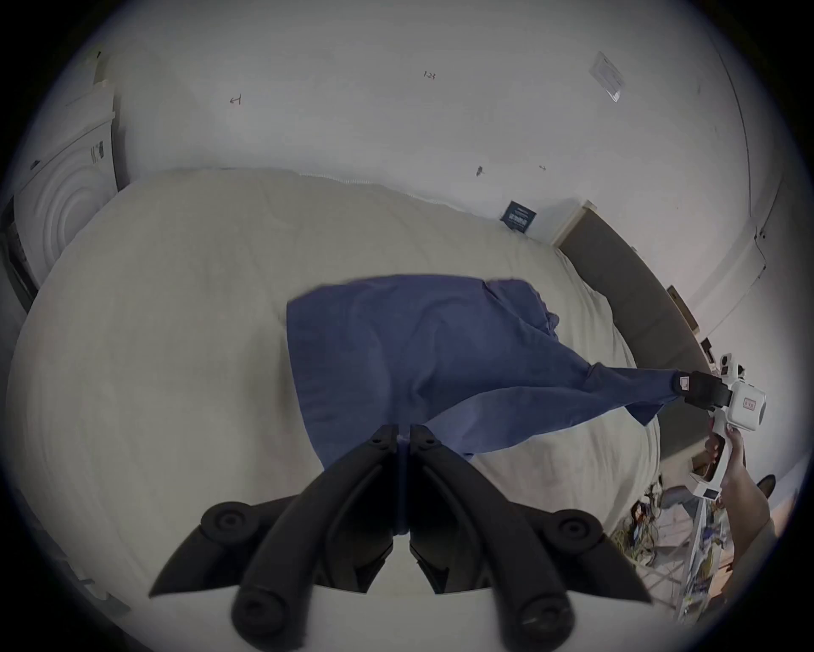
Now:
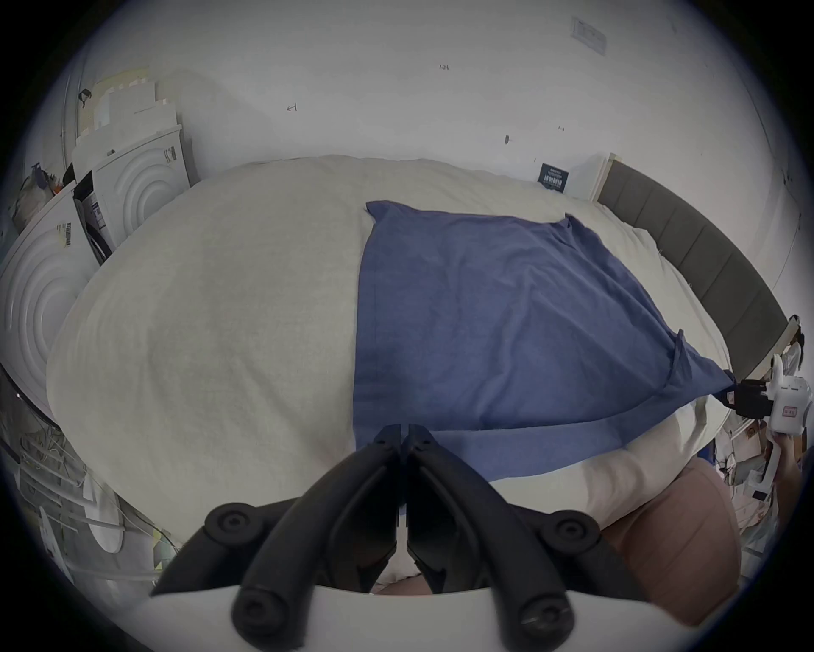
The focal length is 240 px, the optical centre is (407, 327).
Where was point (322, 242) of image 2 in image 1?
[239, 397]
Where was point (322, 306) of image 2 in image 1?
hidden
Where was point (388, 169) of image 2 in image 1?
[332, 207]
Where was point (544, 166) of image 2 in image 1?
[513, 204]
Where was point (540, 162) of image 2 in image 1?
[508, 200]
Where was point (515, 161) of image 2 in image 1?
[481, 195]
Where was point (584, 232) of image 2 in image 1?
[545, 337]
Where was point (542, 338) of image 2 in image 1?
hidden
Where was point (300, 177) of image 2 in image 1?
[223, 216]
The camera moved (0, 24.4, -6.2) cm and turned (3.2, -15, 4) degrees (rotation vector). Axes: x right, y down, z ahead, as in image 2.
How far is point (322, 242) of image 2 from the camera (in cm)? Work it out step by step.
Same point in image 1: (239, 397)
Lens distortion: too large to triangulate
Estimated depth ≈ 34.3 cm
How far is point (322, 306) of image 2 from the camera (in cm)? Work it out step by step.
Same point in image 1: hidden, so can't triangulate
Estimated depth ≈ 26.1 cm
